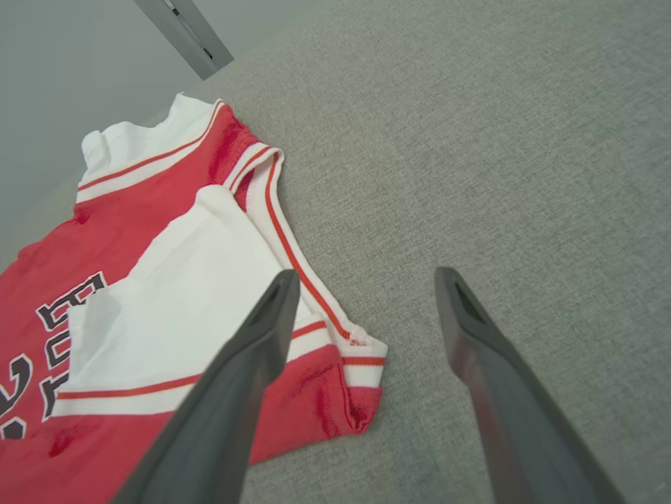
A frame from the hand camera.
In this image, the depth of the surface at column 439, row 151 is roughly 18 centimeters.
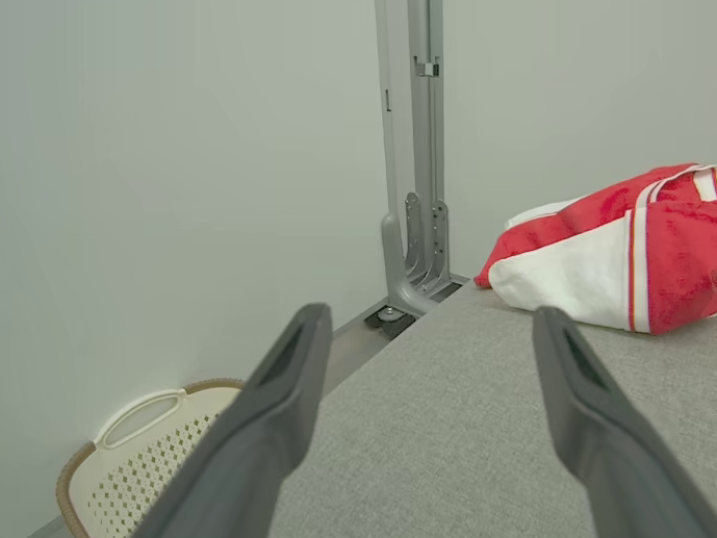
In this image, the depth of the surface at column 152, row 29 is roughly 57 centimeters.
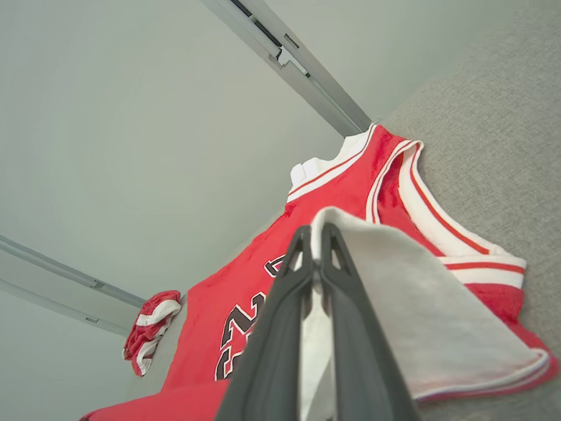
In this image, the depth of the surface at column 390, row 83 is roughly 60 centimeters.
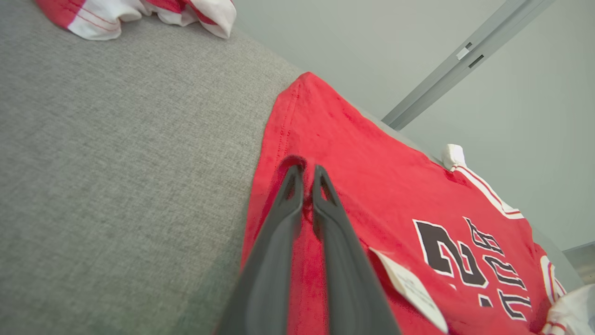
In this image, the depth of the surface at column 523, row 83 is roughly 51 centimeters.
